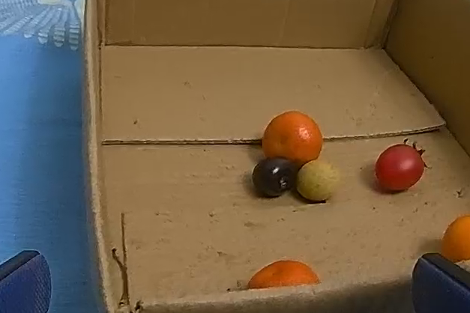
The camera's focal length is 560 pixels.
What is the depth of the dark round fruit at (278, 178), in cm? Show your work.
Real size ≈ 2.9 cm
Opposite edges: (252, 172), (296, 183)
Apparent size = √((296 - 252)² + (183 - 172)²) = 45 px
Depth = focal length × real size / apparent size = 560 × 2.9 / 45 = 36.1 cm
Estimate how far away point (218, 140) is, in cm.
38.7
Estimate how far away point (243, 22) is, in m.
0.481
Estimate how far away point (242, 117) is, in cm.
41.3
